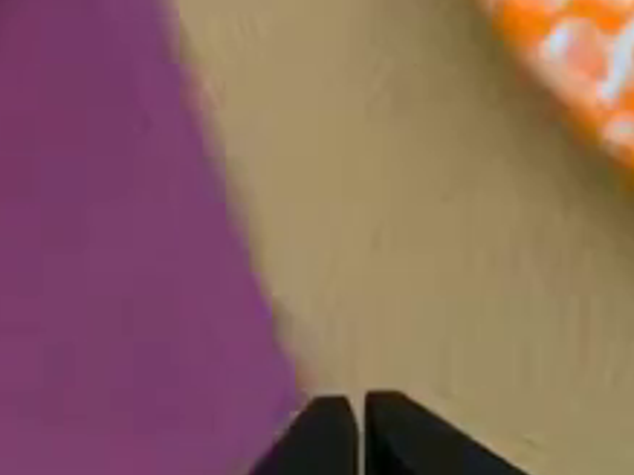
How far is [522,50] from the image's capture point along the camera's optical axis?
0.170m

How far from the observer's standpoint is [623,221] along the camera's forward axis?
17.8cm

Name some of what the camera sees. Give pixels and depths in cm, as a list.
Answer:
- mat [508, 291]: 17.6 cm

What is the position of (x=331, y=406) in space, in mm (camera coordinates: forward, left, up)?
(99, -1, -18)

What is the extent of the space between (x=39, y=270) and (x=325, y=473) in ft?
0.384

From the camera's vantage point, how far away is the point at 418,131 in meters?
0.185

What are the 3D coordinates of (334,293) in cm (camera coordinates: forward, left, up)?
(17.8, -0.3, -1.1)

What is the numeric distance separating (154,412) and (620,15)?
11.4 centimetres

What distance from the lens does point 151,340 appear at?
0.579 feet

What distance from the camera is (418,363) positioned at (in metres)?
0.174

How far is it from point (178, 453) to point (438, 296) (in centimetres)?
5.6

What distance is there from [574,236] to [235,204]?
2.54 inches

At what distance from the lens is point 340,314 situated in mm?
177

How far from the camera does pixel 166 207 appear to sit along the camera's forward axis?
0.183 metres

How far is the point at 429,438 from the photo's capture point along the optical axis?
8.9cm
